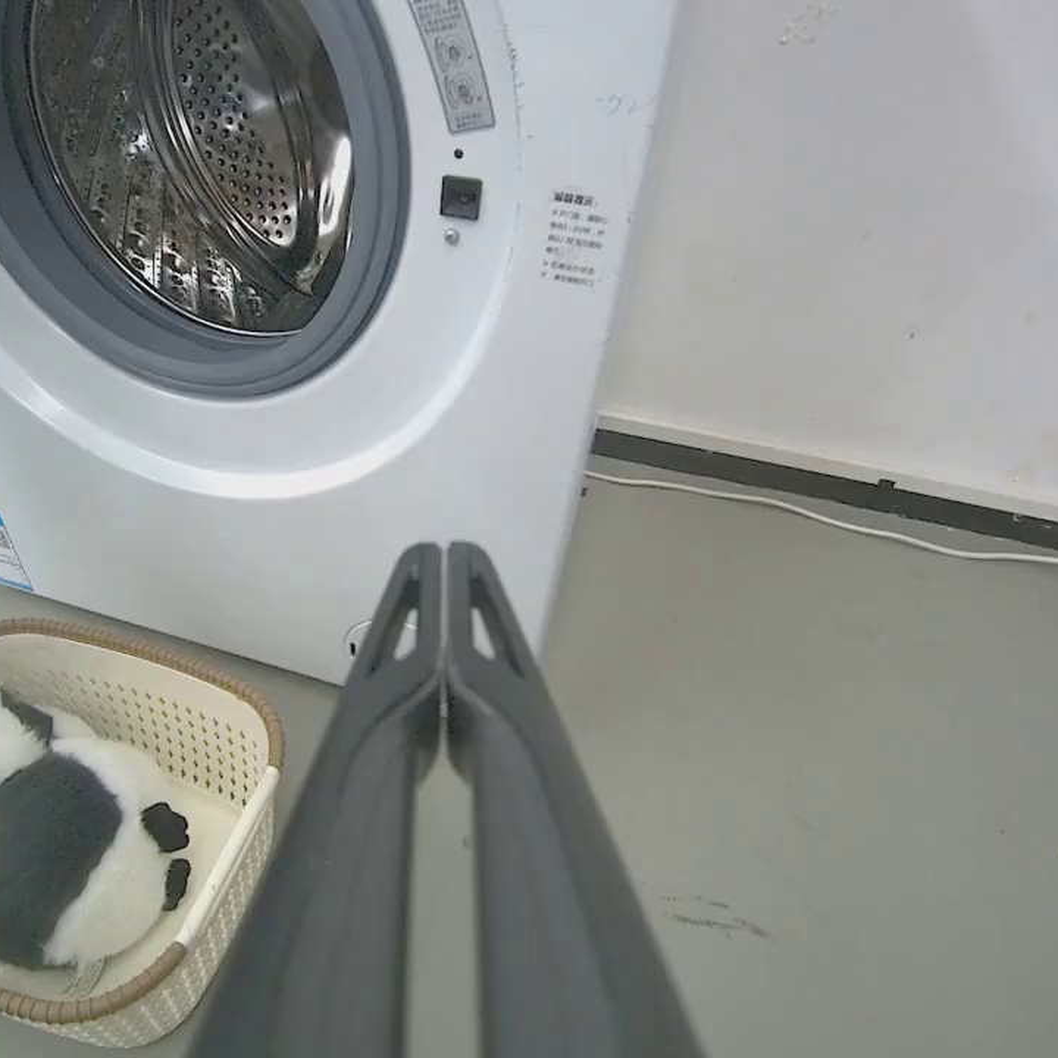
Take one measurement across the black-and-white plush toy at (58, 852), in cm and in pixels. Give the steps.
Physical span ≈ 17.5 cm
Edge pixels: (43, 967), (76, 717)
Apparent span = √((76 − 43)² + (967 − 717)²) = 252 px
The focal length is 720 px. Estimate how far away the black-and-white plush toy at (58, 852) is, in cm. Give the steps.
Distance = focal length × physical span / apparent span = 720 × 17.5 / 252 = 50.0 cm
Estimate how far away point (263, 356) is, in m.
0.51
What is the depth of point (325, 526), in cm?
56.0
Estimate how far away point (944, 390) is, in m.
0.88
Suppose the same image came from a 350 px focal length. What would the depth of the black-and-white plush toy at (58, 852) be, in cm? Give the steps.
Distance = focal length × physical span / apparent span = 350 × 17.5 / 252 = 24.3 cm
